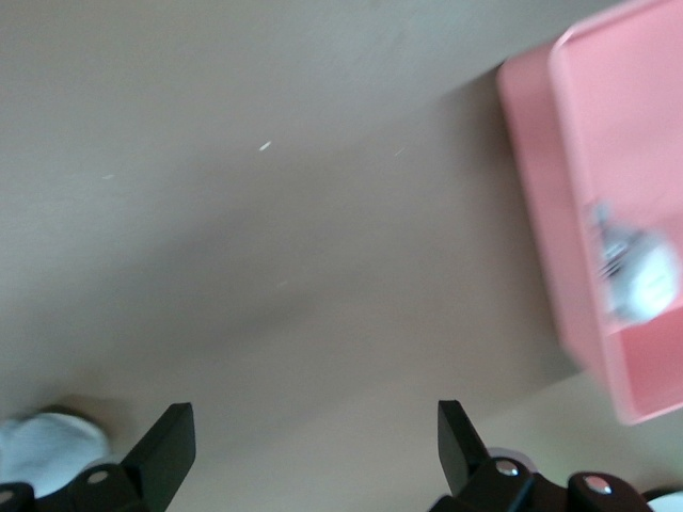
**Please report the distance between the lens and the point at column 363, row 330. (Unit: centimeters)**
41.0

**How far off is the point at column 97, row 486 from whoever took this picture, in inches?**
3.9

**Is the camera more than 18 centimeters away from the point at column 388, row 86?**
Yes.

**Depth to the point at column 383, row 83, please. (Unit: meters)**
0.333

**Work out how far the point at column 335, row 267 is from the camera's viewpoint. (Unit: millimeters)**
385

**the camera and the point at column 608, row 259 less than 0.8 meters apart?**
Yes.

